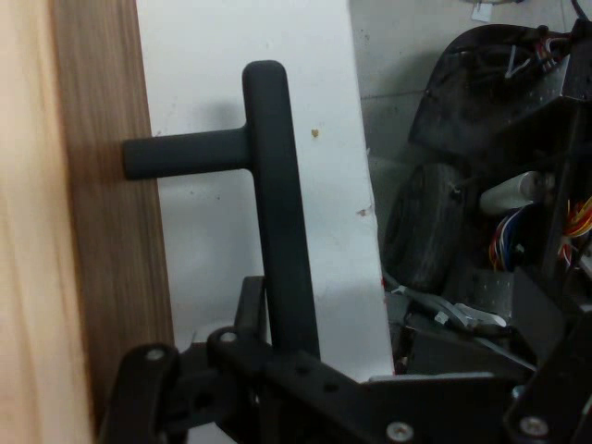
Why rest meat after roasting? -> Resting lets the juices settle back into the meat so it stays moist when cut.
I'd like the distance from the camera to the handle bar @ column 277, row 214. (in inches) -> 6.8in
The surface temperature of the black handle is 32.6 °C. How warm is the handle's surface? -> 32.6 °C
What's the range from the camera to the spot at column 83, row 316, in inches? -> 4.3in
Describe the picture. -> A black door-style handle sticks out from a wooden edge above a white surface, with black gripper parts below it and a wheel, wires and machinery on the right.
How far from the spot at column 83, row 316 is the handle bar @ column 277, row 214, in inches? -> 3.0in
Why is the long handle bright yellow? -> The long handle is actually black, not yellow.
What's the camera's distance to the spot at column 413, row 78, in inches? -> 37.4in
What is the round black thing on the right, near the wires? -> It looks like a rubber wheel.
